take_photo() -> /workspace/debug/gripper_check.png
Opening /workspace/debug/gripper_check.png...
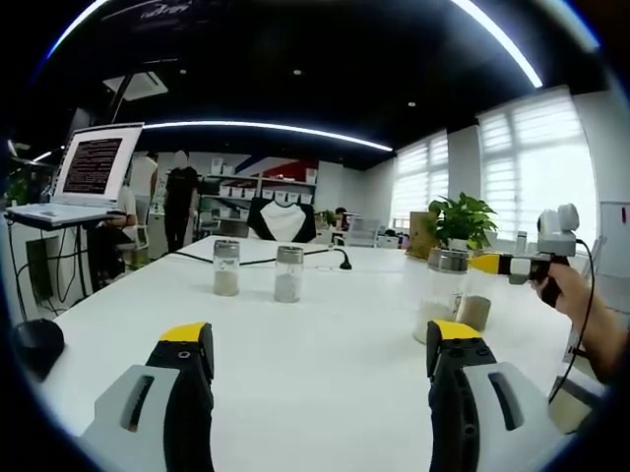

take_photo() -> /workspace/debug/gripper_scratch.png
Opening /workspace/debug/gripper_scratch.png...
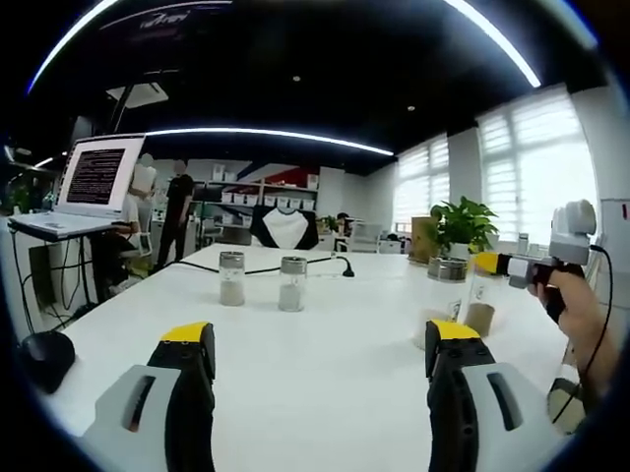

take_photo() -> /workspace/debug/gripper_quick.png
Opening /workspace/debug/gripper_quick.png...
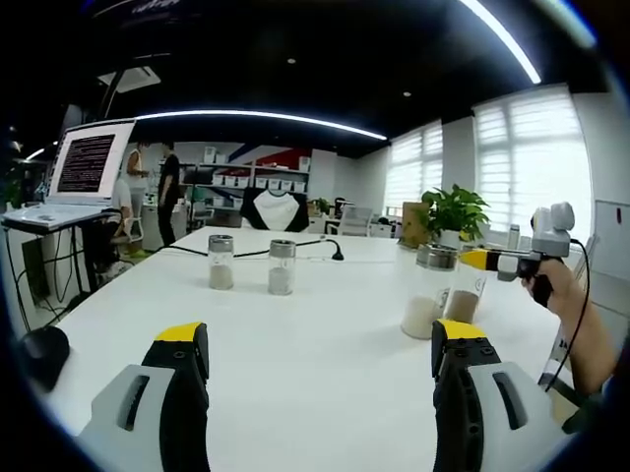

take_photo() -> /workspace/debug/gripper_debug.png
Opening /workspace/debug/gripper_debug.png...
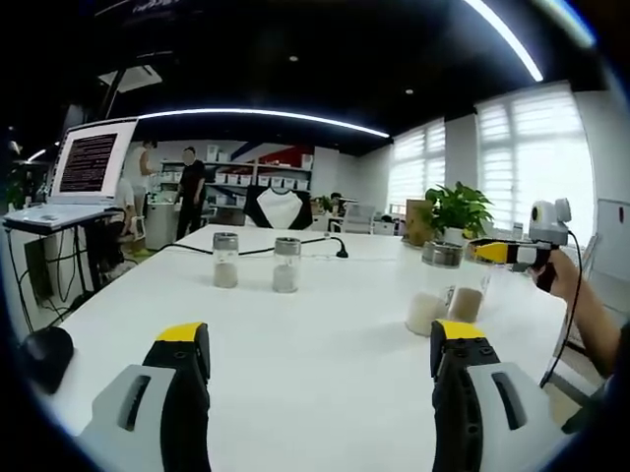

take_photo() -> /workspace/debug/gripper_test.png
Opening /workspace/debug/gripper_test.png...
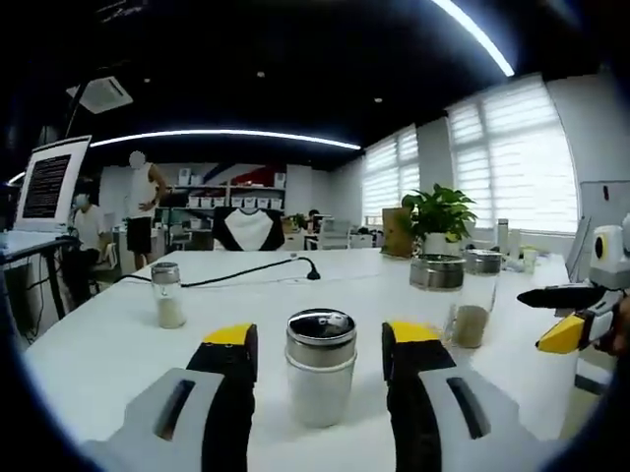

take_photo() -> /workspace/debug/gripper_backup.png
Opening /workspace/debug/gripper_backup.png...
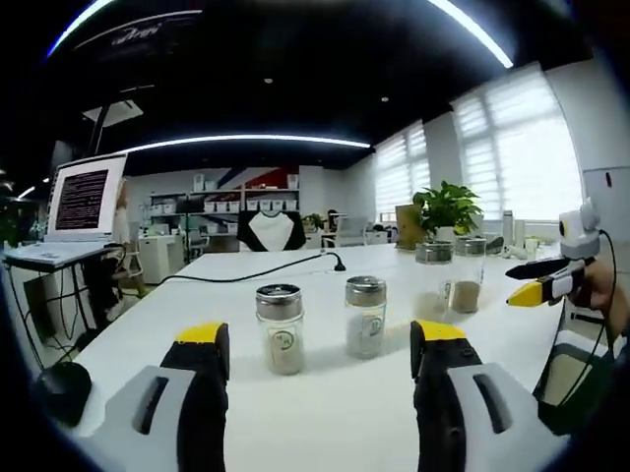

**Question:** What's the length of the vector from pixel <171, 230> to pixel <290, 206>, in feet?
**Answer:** 10.1 feet.

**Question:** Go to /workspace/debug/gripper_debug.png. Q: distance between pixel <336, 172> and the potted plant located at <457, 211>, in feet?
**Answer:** 15.2 feet.

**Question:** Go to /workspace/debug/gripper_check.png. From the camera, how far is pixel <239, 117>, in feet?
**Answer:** 10.5 feet.

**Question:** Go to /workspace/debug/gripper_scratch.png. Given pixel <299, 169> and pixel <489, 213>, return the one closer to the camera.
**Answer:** Pixel <489, 213>.

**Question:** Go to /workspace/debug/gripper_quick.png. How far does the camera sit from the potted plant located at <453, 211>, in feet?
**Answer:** 2.6 feet.

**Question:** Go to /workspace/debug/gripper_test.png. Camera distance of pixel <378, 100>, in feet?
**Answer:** 7.2 feet.

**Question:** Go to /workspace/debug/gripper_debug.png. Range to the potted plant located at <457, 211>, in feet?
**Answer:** 2.7 feet.

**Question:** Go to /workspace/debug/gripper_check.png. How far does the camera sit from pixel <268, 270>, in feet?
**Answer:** 1.6 feet.

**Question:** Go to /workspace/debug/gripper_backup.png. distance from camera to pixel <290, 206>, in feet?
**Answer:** 16.6 feet.

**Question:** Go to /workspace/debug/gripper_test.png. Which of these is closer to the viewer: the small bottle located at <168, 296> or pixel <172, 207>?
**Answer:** The small bottle located at <168, 296>.

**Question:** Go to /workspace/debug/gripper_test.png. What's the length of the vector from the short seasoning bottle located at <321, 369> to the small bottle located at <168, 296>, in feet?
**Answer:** 0.8 feet.

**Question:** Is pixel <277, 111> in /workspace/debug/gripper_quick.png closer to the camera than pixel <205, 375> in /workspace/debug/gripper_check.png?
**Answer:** No.

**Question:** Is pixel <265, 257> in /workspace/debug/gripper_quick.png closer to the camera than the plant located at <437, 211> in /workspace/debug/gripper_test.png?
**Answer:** Yes.

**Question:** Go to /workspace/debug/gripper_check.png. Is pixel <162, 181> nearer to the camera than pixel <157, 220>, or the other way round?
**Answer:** Pixel <157, 220>.

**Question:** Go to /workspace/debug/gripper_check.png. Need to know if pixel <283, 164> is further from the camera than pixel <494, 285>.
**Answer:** Yes.

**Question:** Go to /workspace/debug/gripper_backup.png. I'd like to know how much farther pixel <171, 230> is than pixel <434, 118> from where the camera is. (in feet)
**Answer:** 5.3 feet.

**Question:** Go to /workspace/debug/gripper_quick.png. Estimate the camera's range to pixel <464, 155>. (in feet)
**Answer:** 7.1 feet.

